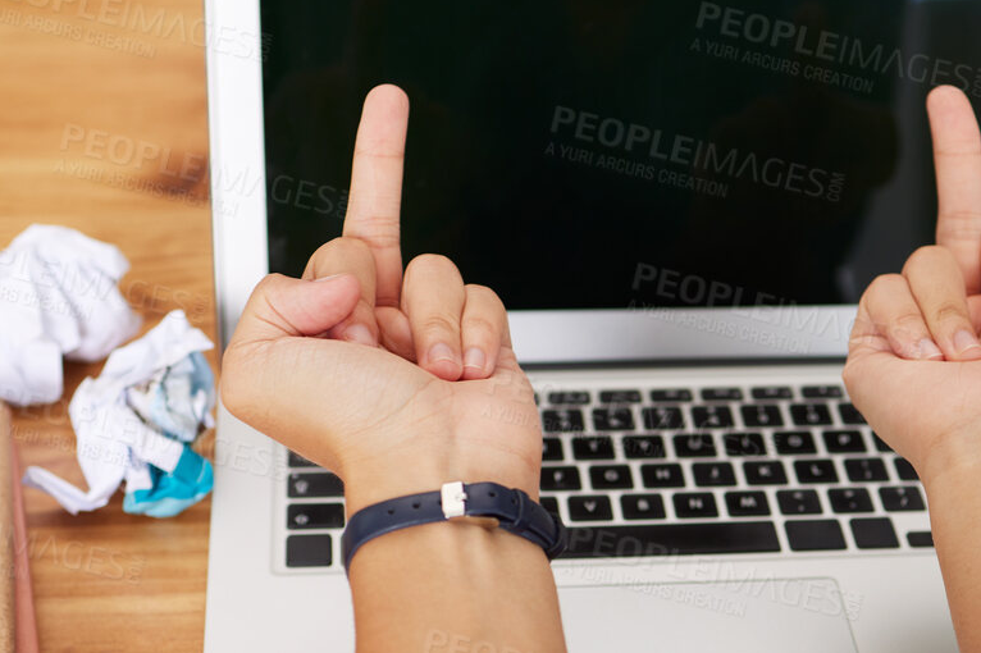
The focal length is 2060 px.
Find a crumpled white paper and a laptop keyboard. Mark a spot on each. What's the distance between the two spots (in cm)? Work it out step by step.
Crumpled white paper: at (136, 415), depth ≈ 75.1 cm
Laptop keyboard: at (688, 476), depth ≈ 75.4 cm
Gap across the image ≈ 20.2 cm
Depth gap = 75.4 - 75.1 = 0.3 cm
Straight-line distance = sqrt(gap across the image^2 + depth gap^2) = sqrt(20.2^2 + 0.3^2) = 20.2 cm
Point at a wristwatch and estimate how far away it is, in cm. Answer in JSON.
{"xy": [459, 507], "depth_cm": 61.4}
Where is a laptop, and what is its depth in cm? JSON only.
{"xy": [625, 204], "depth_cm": 79.7}
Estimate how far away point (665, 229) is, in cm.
80.2
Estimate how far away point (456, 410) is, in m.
0.662
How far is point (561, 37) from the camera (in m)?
0.785
